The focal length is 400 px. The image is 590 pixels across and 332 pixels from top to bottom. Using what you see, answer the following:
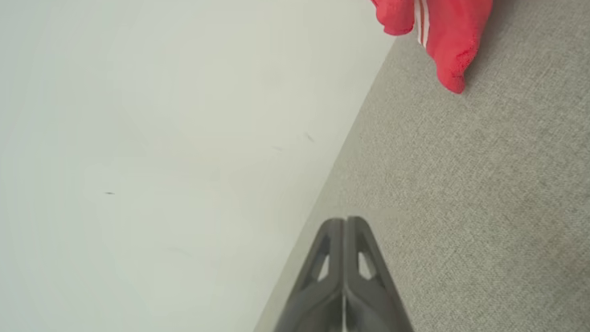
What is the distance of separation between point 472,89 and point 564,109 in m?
0.085

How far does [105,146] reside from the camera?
0.597 m

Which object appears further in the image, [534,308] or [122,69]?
[122,69]

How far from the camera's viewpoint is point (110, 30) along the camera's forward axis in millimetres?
549

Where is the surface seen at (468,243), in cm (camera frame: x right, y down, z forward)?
(9.0, 4.0, 19.3)

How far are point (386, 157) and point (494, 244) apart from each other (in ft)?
0.583

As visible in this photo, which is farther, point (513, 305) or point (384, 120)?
point (384, 120)

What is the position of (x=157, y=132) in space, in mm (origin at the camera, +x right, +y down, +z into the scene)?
(-188, -44, 595)

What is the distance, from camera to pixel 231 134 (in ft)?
1.952

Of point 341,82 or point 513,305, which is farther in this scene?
point 341,82

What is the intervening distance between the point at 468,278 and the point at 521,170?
59mm

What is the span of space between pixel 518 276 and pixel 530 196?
0.122 ft

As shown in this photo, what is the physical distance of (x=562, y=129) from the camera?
0.162m

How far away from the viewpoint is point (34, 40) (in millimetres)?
554

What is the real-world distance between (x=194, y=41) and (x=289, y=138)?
17.2cm

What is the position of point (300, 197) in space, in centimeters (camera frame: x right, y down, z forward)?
(0.9, 5.0, 63.3)

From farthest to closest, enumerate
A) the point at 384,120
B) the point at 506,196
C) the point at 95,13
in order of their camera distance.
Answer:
the point at 95,13 → the point at 384,120 → the point at 506,196

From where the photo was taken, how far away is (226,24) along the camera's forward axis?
54.5 cm

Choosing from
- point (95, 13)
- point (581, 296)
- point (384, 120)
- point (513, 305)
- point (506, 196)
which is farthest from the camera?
point (95, 13)

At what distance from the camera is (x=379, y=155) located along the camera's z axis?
36.3 cm

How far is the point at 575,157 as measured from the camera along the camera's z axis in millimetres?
149

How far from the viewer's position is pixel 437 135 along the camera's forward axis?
10.50 inches

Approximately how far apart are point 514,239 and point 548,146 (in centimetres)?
4.5
